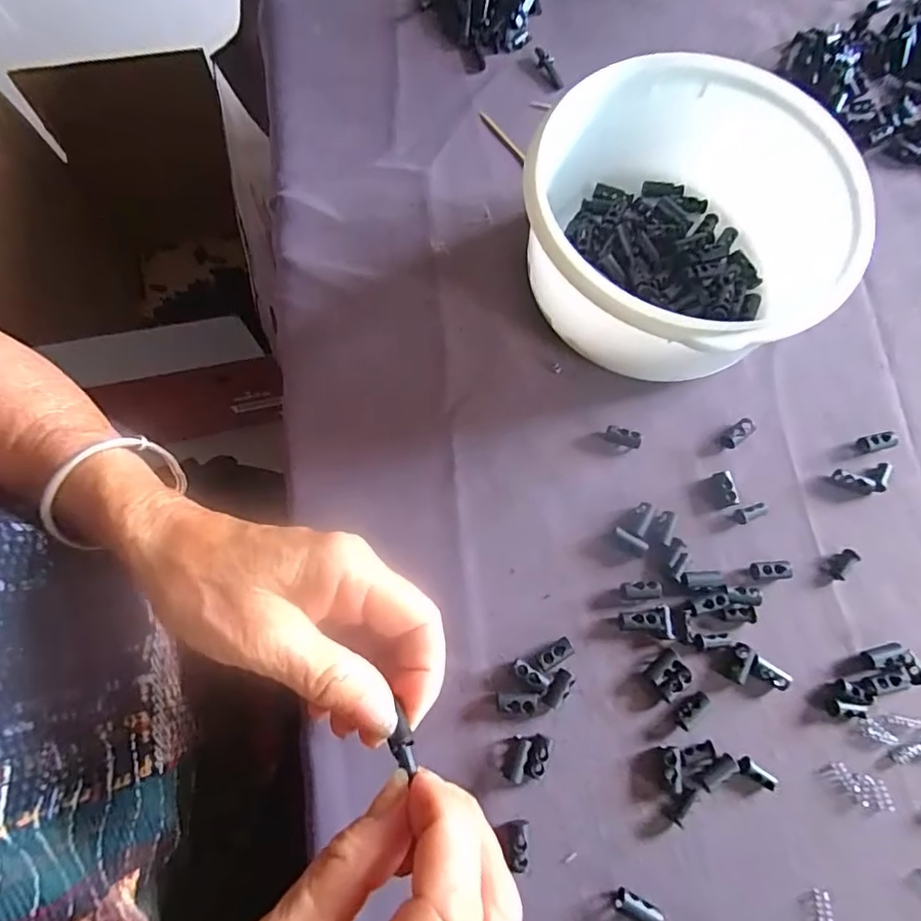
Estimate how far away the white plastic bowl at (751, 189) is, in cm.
29.1
